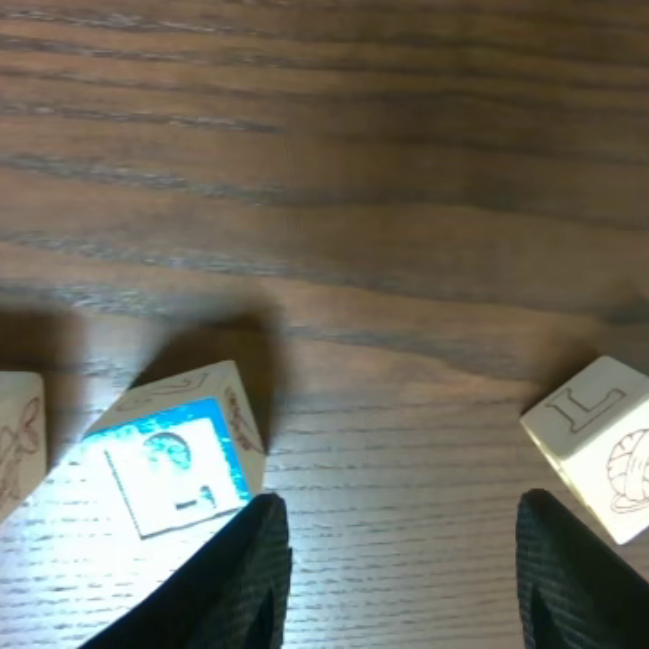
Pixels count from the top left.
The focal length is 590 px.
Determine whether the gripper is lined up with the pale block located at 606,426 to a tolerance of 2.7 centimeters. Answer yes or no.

No

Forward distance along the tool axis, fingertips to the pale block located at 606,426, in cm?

Along the tool axis, the pale block located at 606,426 sits beyond the tool tip by 4.3 centimeters.

